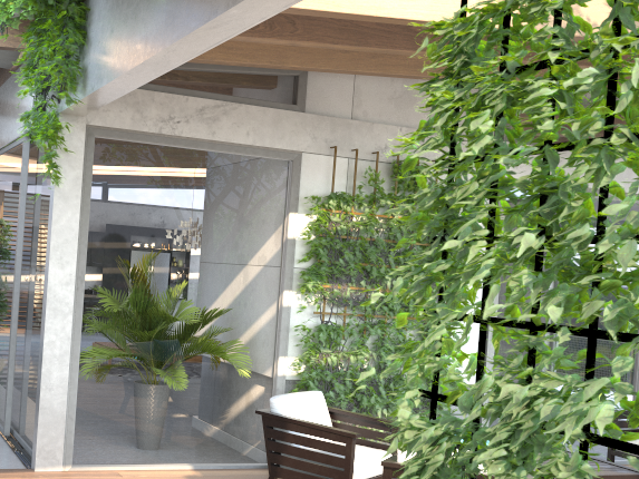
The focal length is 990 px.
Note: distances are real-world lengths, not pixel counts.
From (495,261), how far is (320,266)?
5.79 metres

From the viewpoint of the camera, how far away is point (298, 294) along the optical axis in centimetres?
828

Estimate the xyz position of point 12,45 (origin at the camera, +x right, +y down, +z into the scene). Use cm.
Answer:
(-264, -168, 848)

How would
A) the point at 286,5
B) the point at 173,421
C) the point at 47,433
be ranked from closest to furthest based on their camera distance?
the point at 286,5
the point at 47,433
the point at 173,421

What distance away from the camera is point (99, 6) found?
637 cm

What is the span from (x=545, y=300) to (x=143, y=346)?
5819 millimetres

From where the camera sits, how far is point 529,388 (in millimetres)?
2234

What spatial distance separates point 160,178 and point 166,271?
0.73 m

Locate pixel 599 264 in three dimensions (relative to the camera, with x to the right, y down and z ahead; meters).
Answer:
(0.57, 0.05, 2.07)

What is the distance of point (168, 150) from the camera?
7813 millimetres

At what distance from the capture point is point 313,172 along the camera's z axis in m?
8.35

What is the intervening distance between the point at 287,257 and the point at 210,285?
2.30ft

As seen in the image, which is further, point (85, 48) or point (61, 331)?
point (61, 331)

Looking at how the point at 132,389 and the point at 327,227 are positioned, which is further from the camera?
the point at 327,227

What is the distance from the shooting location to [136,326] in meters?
7.69

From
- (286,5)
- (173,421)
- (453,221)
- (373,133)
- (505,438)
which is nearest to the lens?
(505,438)

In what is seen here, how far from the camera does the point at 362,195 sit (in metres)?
8.55

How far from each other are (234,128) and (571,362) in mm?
5984

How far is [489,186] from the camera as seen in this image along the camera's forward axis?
2529 millimetres

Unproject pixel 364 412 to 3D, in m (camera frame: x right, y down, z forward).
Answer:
(0.38, 1.47, 8.37)

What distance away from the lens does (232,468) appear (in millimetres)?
7994

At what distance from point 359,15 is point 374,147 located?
2661 millimetres

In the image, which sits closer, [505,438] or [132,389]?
[505,438]
